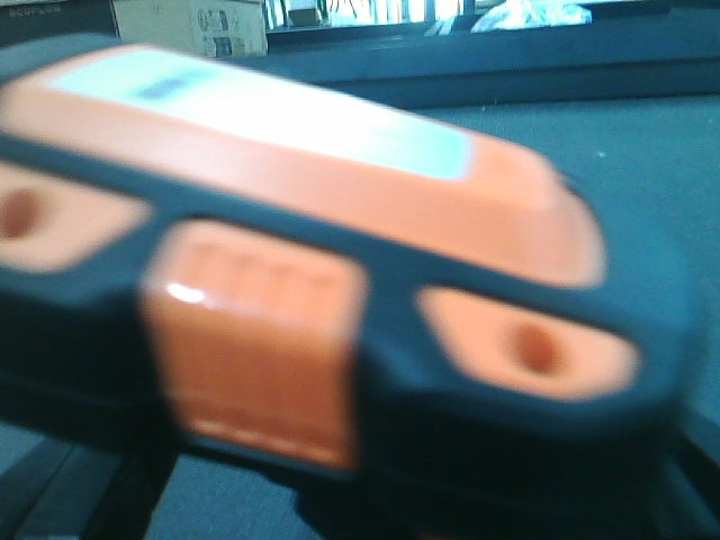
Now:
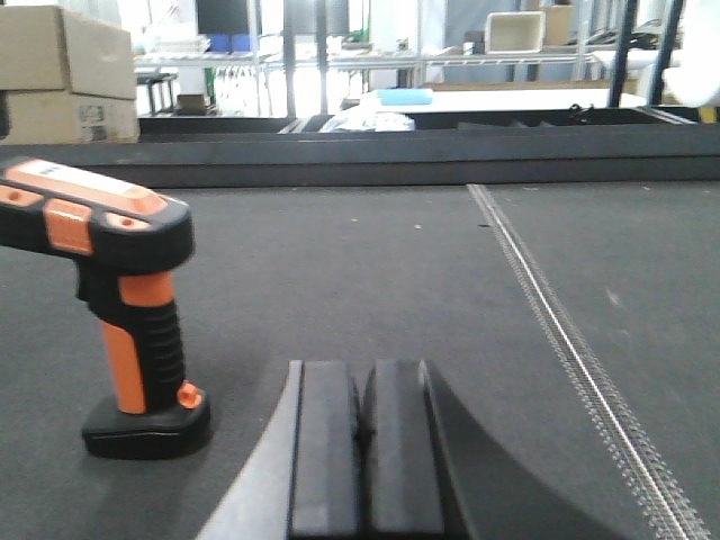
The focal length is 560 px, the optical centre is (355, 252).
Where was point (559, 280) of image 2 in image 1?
out of view
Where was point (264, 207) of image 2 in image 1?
hidden
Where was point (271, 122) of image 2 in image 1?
[409, 26]
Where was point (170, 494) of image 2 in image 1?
out of view
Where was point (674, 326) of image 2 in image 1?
out of view
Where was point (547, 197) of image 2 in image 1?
out of view
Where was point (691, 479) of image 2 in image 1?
out of view
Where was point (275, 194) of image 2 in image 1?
[458, 118]
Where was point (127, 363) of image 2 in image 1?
out of view
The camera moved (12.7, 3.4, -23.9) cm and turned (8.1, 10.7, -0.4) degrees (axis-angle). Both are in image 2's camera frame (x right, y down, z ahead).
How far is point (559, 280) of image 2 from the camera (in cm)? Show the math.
Match in image 1: out of view, so can't triangulate
Depth by eye: about 58.6 cm
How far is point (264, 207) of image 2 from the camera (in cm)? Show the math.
Match in image 1: hidden, so can't triangulate
Depth by eye: about 84.9 cm
